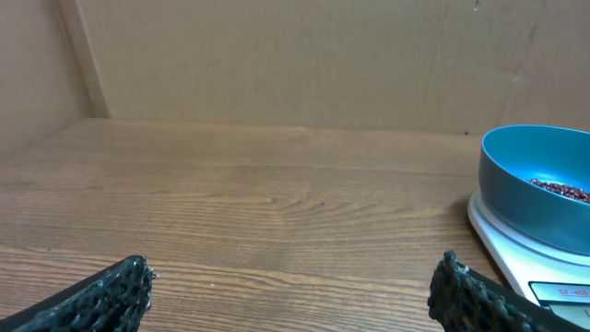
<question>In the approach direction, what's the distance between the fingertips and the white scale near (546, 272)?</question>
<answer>130 millimeters</answer>
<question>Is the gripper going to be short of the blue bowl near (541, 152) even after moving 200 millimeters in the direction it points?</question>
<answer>yes</answer>
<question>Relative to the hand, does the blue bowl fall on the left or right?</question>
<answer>right</answer>
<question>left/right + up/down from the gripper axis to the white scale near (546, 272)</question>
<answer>right 228 millimeters, down 133 millimeters</answer>
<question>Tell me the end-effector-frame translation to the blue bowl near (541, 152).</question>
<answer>right 297 millimeters, down 70 millimeters, forward 259 millimeters</answer>
